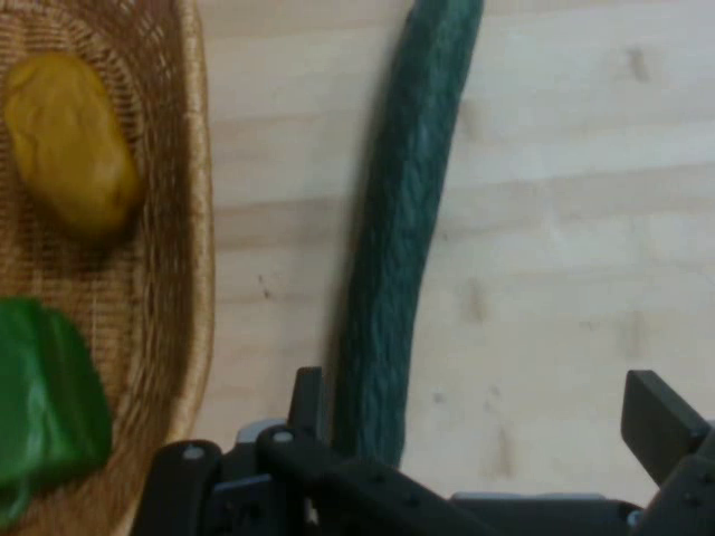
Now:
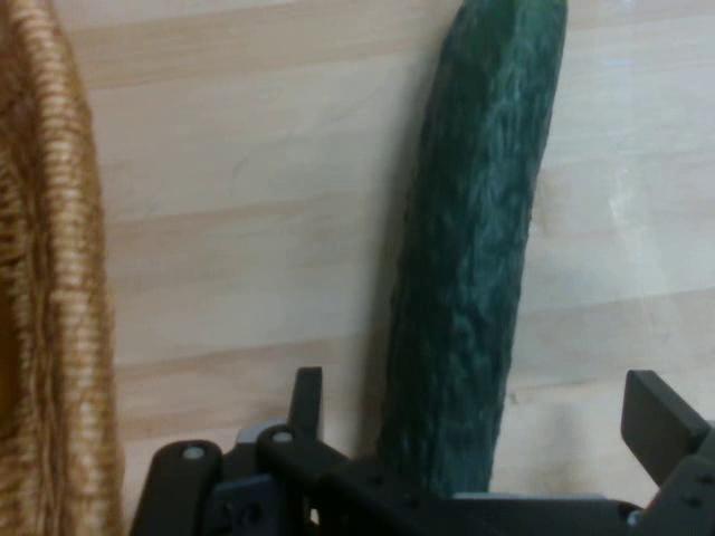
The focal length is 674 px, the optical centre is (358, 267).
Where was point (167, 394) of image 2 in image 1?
[223, 226]
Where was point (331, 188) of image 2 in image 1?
[334, 106]
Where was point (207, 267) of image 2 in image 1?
[252, 151]
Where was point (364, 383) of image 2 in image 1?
[349, 225]
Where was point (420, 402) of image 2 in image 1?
[380, 214]
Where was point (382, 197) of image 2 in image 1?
[366, 113]
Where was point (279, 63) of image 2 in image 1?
[305, 28]
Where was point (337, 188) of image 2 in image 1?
[338, 106]
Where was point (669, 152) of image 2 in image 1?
[552, 93]
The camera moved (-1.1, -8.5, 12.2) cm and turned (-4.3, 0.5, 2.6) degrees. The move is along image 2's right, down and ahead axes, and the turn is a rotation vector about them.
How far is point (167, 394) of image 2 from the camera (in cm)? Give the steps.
Same point in image 1: (223, 226)
Lens distortion: small
Without the rotation = (223, 226) rotated by (4.3, -0.5, -2.6) degrees = (213, 181)
Disparity in y = 181 - 394 = -213 px
Pixels from centre = 181 - 267 = -86 px
Depth = (focal length * move down - pixels from centre * move ahead) / disparity = (674 * (-8.5) - (-86) * 12.2) / (-213) = (-5729 - (-1049.2)) / (-213) = -4679.8 / (-213) = 22.0 cm
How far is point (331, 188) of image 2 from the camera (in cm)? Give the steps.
Same point in image 1: (334, 106)
Lens distortion: small
Without the rotation = (334, 106) rotated by (4.3, -0.5, -2.6) degrees = (319, 53)
Disparity in y = 53 - 188 = -135 px
Pixels from centre = 53 - 267 = -214 px
Depth = (focal length * move down - pixels from centre * move ahead) / disparity = (674 * (-8.5) - (-214) * 12.2) / (-135) = (-5729 - (-2610.8)) / (-135) = -3118.2 / (-135) = 23.1 cm
